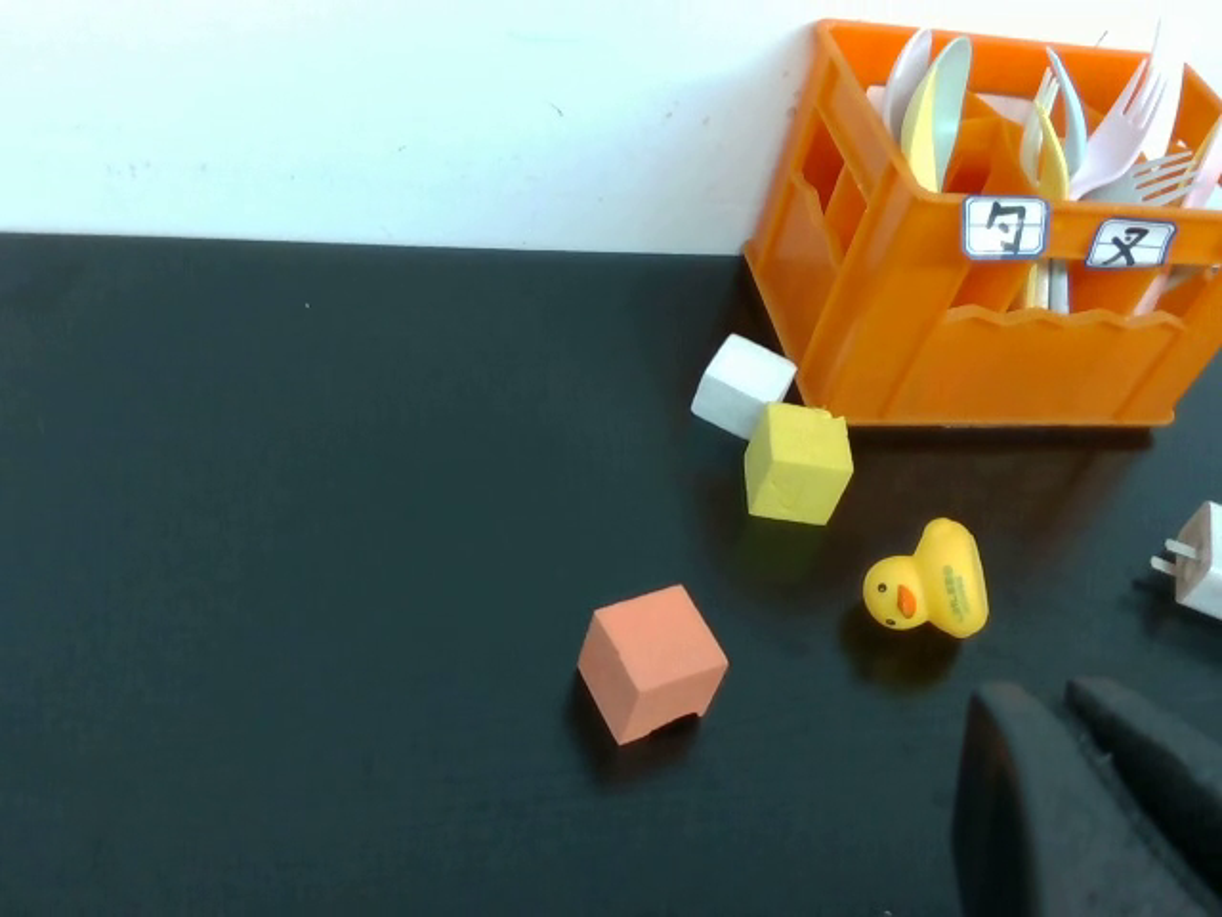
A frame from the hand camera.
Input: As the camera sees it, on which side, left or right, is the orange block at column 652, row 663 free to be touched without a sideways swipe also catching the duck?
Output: Left.
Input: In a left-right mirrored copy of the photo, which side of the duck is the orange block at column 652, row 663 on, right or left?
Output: Right.
